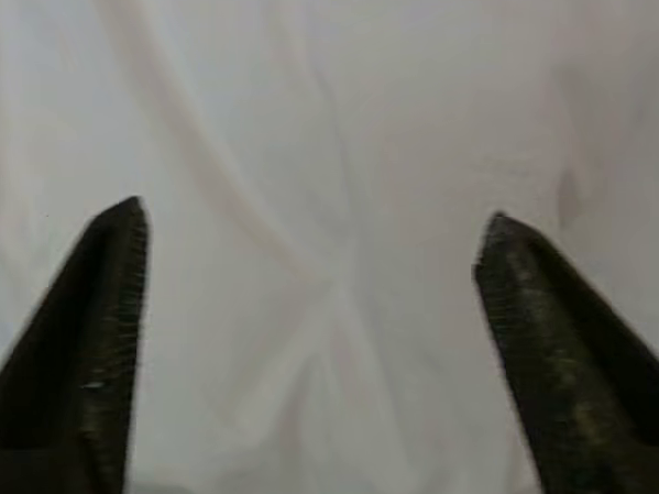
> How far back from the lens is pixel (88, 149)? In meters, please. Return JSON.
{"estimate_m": 0.255}
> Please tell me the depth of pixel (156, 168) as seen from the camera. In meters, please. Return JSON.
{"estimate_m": 0.248}
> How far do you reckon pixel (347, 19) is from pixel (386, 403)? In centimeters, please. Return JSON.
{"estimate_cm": 12.2}
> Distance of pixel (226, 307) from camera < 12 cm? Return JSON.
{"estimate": false}
